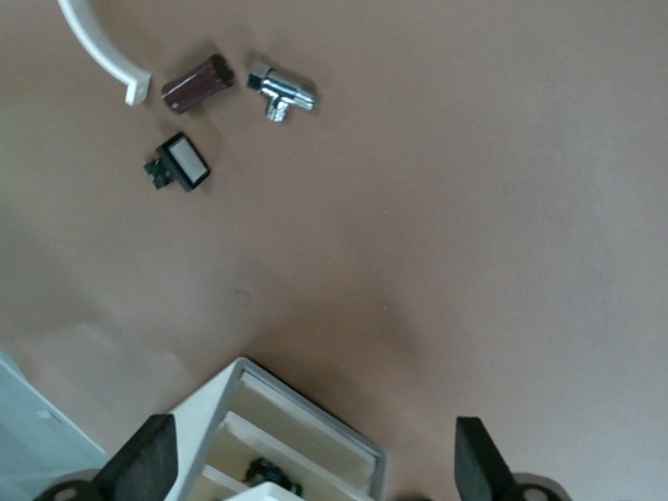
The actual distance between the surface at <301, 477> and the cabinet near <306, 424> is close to 0.071 m.
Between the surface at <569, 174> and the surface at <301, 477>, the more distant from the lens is the surface at <301, 477>.
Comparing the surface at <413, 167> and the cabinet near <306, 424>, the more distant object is the cabinet near <306, 424>.
